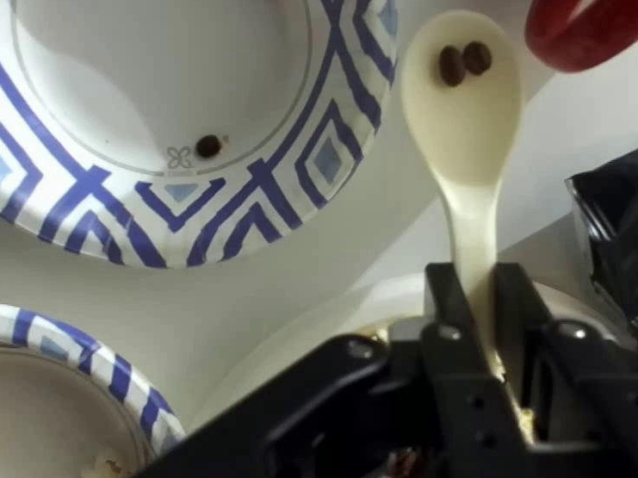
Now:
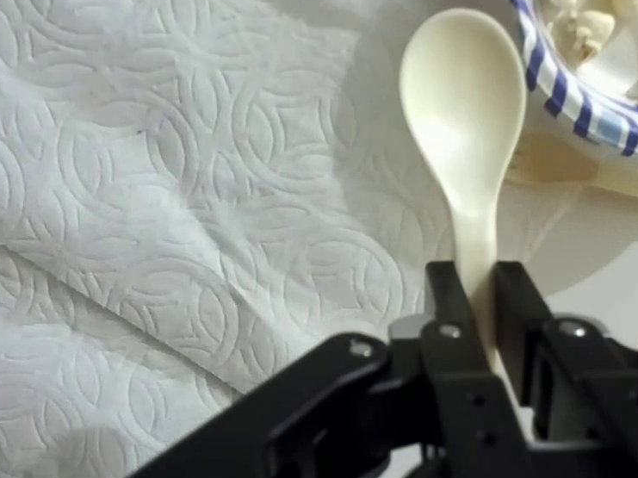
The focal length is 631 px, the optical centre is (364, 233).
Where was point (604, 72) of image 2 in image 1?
out of view
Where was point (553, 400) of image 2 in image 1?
on the gripper
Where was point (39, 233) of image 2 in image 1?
out of view
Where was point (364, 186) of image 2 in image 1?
out of view
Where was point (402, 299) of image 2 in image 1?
out of view
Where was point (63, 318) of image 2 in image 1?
out of view
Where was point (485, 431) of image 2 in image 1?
on the gripper
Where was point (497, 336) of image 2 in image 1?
on the gripper
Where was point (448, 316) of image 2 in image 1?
on the gripper
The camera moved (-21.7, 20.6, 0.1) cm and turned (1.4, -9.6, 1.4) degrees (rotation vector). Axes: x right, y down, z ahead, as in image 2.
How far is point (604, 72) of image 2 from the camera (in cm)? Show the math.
Same point in image 1: out of view, so can't triangulate
Depth ≈ 26.7 cm
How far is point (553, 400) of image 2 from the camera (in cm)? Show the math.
Same point in image 1: it moves with the camera, so can't triangulate
Depth ≈ 12.4 cm
